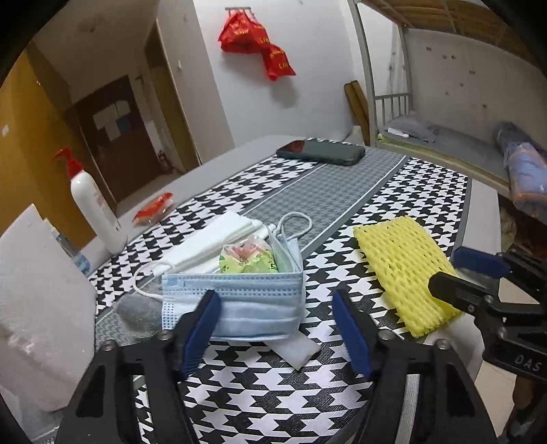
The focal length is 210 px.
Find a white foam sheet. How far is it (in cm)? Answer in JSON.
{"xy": [297, 348], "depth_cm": 12.2}
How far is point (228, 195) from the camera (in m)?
0.319
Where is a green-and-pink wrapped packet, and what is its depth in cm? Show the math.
Position in the image: (249, 256)
Edges: (220, 254), (272, 253)
Size in pixels = √((272 - 220)² + (254 - 253)²) = 52 px
Physical size ≈ 4.1 cm
Depth = focal length · physical size / size in pixels = 210 · 4.1 / 52 = 16.6 cm
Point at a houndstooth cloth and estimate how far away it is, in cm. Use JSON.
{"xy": [259, 383], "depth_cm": 11.5}
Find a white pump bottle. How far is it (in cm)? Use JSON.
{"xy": [97, 208], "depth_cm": 22.9}
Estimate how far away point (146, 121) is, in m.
2.658
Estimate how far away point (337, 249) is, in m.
0.190
